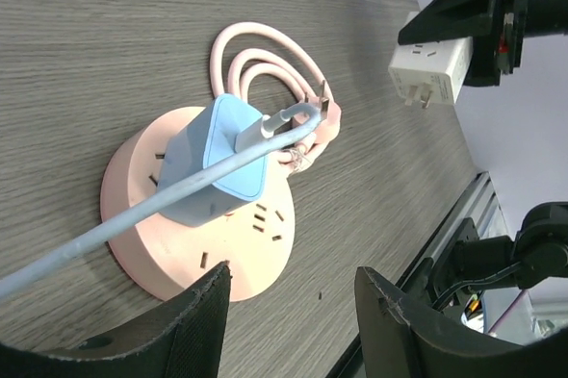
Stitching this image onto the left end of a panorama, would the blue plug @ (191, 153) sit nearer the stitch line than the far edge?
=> no
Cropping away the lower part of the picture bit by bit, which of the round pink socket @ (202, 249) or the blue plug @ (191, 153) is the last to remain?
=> the blue plug
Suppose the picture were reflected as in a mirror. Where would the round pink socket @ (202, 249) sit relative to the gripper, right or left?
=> right
